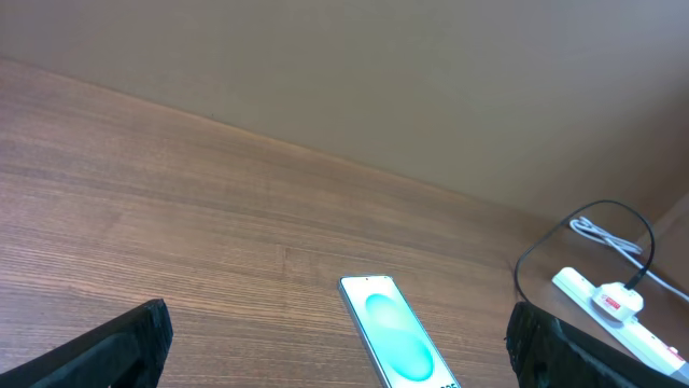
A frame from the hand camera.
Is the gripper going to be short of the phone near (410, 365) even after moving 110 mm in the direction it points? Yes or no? yes
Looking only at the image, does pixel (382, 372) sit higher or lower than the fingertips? lower
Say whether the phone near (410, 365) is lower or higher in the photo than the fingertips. lower
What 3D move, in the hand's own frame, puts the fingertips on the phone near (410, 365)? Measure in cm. 5.9 cm right, 19.8 cm down, 13.8 cm forward
